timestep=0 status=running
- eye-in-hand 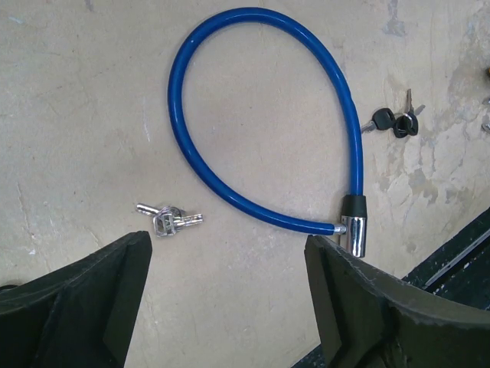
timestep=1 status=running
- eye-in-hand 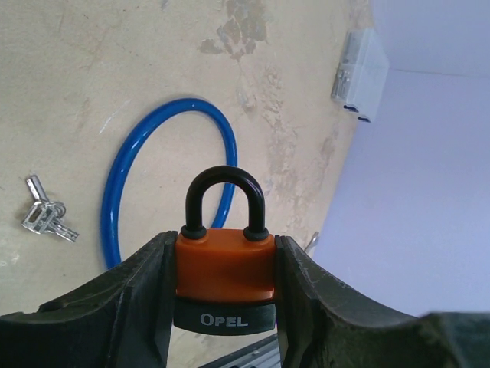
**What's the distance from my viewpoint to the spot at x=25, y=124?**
The camera is 7.9 inches from the spot at x=25, y=124.

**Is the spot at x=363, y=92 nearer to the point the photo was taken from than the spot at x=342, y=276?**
yes

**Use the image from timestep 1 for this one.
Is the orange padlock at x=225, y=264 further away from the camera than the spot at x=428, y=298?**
no

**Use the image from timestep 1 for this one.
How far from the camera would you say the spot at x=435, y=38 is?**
Maybe 27.0 inches.

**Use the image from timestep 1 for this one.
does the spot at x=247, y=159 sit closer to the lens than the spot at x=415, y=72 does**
yes

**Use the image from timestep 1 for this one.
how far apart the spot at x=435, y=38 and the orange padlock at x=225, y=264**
Roughly 30.1 inches.

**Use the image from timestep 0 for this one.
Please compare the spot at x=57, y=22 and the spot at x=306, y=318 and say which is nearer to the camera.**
I'd say the spot at x=57, y=22.

